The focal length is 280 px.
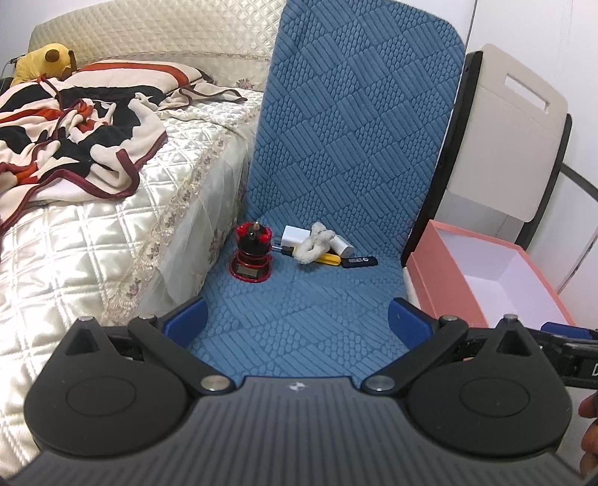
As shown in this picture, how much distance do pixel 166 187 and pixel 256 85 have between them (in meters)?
1.035

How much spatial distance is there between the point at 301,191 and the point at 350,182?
4.12 inches

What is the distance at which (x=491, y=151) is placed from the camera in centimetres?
47.4

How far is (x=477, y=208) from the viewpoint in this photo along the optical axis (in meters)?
0.817

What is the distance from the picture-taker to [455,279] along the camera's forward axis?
1.265 ft

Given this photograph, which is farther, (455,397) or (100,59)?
(100,59)

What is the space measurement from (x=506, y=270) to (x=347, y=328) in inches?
18.95

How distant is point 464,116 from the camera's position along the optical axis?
458 mm

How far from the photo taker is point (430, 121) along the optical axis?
47.7 centimetres

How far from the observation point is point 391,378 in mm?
61

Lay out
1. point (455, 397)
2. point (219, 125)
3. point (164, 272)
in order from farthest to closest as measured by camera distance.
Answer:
point (219, 125) > point (164, 272) > point (455, 397)

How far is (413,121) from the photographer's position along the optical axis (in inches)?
19.18

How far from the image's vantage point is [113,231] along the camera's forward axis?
0.269 metres

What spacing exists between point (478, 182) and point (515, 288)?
29.9cm

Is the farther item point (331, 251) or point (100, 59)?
point (100, 59)

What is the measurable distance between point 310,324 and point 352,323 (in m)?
0.072

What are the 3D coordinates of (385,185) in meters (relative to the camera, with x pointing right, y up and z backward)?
(0.182, 0.100, -0.553)

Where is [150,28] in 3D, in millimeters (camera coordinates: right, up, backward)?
(-761, 1063, -1001)

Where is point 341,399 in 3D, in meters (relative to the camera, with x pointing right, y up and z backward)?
(0.010, -0.037, -0.054)

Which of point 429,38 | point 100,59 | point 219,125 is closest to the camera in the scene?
point 429,38

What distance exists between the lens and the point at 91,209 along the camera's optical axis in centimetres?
27.1

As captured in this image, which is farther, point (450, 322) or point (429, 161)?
point (429, 161)

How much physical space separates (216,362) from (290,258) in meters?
0.267
